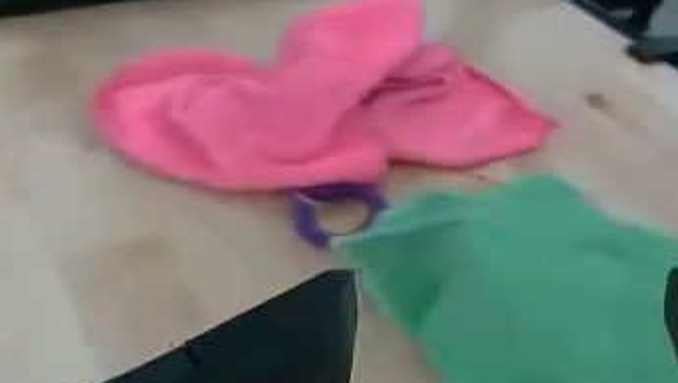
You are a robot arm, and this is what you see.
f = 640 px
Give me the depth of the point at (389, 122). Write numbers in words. Thirty-nine centimetres
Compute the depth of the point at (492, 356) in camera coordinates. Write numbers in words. Twenty-four centimetres
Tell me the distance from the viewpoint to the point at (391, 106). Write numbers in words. Forty centimetres
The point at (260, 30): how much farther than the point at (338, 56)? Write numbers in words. Nine centimetres
